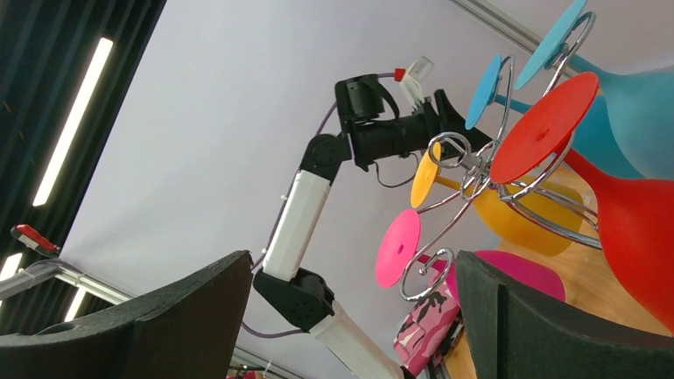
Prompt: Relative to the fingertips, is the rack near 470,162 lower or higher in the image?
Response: higher

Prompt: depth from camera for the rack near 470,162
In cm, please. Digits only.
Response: 30.4

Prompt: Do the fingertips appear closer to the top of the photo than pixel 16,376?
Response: yes

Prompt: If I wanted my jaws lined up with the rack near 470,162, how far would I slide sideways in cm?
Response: 8.8 to the right

